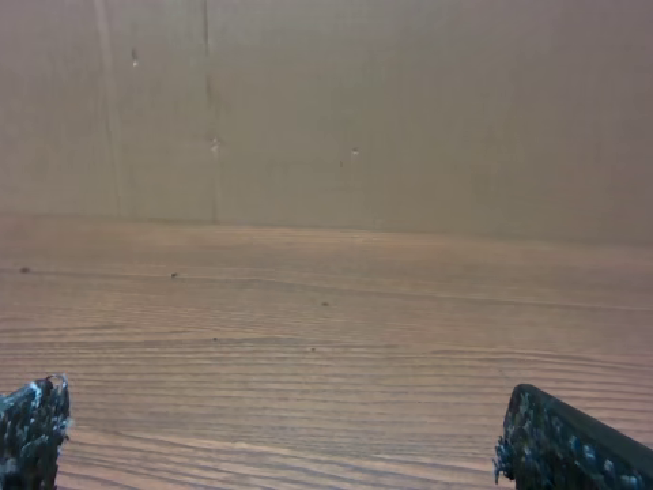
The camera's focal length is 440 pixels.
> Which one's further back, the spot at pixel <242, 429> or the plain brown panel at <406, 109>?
the plain brown panel at <406, 109>
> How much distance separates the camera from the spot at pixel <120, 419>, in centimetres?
31.3 cm
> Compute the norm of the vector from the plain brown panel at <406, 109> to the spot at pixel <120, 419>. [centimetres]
47.3 cm
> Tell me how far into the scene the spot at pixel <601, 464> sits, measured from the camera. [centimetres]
7.0 cm
